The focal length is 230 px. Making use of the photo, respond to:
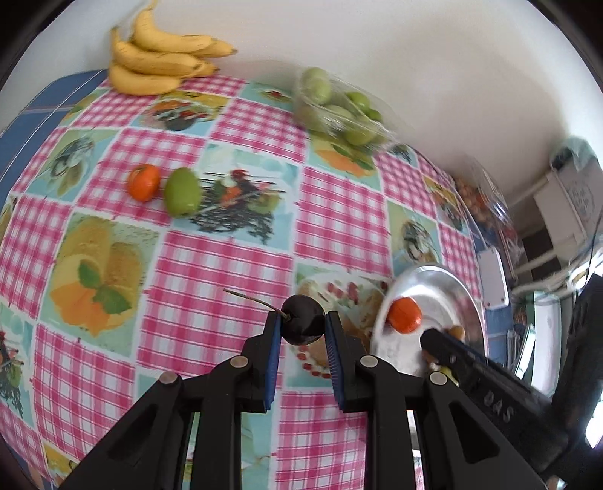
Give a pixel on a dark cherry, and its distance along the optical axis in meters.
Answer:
[304,320], 0.115 meters

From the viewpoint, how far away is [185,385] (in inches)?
2.72

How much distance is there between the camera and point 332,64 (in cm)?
30.0

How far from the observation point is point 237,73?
1.021 ft

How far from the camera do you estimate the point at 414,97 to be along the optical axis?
0.332 meters

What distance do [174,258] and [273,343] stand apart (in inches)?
5.42

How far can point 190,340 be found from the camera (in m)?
0.163

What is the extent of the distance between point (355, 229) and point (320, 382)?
0.173m

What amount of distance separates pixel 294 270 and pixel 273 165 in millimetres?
131

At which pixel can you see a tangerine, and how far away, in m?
(143, 182), 0.165 m

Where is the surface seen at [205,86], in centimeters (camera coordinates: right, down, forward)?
(-15.9, -28.9, 28.2)

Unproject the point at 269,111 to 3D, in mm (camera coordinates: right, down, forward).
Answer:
(-49, -231, 305)

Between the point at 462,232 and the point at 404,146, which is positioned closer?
the point at 462,232

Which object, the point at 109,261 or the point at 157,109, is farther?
the point at 157,109

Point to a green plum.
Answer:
(182,192)

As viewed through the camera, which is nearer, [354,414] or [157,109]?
[354,414]

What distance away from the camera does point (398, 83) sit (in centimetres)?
31.2

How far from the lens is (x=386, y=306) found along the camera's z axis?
20.3 centimetres

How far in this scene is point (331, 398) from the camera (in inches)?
7.28

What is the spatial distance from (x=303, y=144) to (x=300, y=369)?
276 millimetres

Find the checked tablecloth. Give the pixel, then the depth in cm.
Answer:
(210, 264), 19.3 cm
